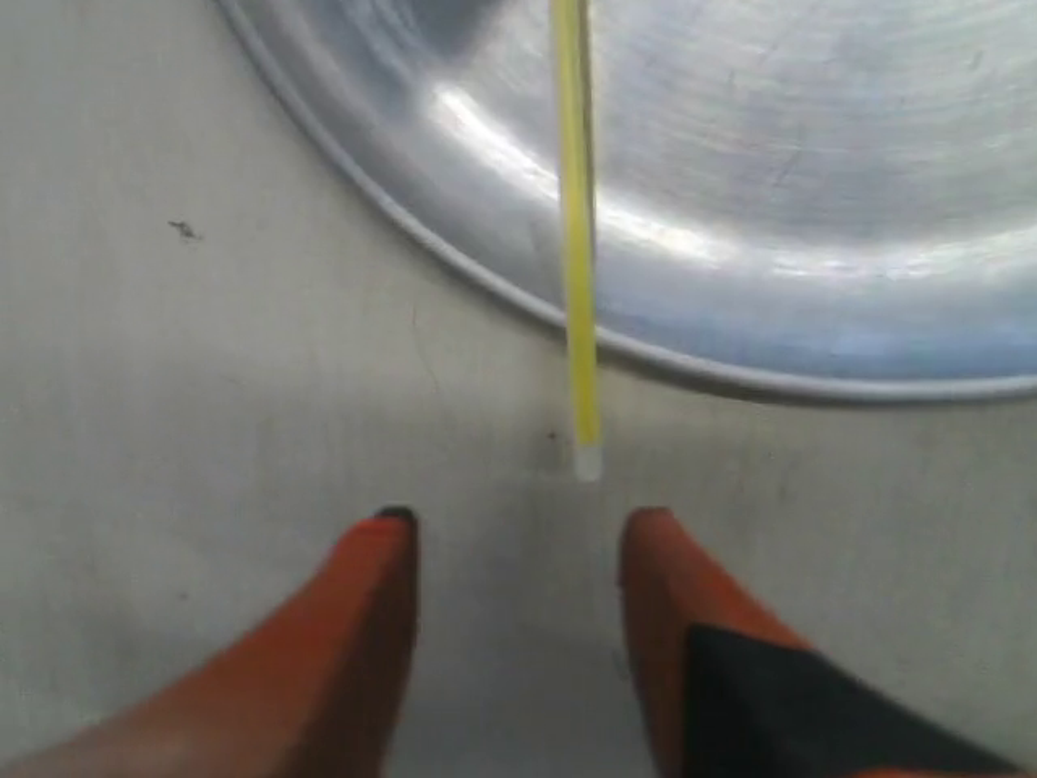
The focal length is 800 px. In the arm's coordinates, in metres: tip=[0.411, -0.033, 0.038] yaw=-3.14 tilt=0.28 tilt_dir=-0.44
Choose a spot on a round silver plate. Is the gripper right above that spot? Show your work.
Round silver plate: at (819, 162)
Where the gripper would land: (581, 455)
Error right in the picture ≈ 0.040 m
Error up in the picture ≈ 0.058 m
Picture right, in the arm's axes = (cos(yaw), sin(yaw)) = (cos(-3.14), sin(-3.14)) = (-1.000, -0.002)
Picture up, in the arm's axes = (-sin(yaw), cos(yaw)) = (0.002, -1.000)
Move = error right · picture right + error up · picture up = 0.040 · (-1.000, -0.002) + 0.058 · (0.002, -1.000) = (-0.040, -0.058) m
Goal = tip + move = (0.411, -0.033) + (-0.040, -0.058) = (0.371, -0.091) m
Distance to move = √((-0.040)² + (-0.058)²) = 0.070 m
Lined up (within 0.02 m)? 0.070 ≥ 0.02, so no
